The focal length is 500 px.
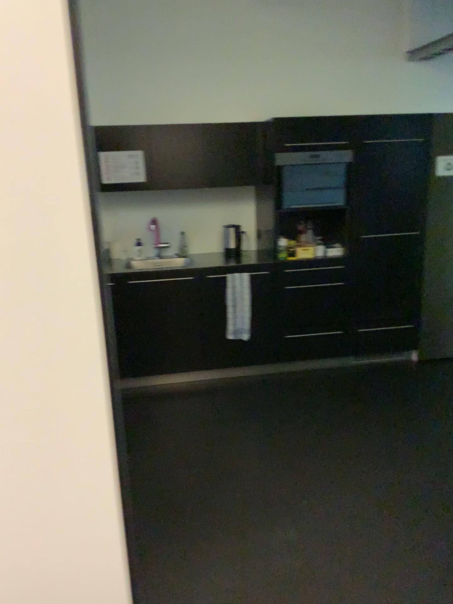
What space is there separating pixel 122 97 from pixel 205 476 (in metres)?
2.80

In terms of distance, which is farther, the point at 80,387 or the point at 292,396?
the point at 292,396

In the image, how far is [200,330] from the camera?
3666 mm

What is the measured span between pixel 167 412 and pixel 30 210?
9.15 ft

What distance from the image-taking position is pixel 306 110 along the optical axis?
3984 mm

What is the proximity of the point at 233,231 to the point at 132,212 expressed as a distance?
84 centimetres

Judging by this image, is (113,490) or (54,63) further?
(113,490)

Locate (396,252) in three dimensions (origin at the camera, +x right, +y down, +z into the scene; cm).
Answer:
(128, -32, 375)

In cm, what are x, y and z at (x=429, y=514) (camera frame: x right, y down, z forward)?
(92, 99, 225)

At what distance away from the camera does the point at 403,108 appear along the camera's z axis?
161 inches

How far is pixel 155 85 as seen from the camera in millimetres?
3771

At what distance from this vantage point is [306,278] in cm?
369

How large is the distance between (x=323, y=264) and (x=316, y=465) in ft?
5.12

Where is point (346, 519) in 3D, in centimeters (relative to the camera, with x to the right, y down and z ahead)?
(54, 100, 224)

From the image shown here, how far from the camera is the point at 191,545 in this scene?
2119mm

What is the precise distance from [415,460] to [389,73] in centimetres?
301

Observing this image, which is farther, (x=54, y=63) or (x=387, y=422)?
(x=387, y=422)

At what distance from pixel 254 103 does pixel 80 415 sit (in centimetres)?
361

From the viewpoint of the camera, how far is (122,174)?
352cm

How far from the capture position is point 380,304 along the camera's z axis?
383 centimetres

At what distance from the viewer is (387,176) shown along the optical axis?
3.60 m

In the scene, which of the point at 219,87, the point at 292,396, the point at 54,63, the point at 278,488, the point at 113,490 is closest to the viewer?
the point at 54,63

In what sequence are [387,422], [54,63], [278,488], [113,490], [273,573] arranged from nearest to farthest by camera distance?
1. [54,63]
2. [113,490]
3. [273,573]
4. [278,488]
5. [387,422]
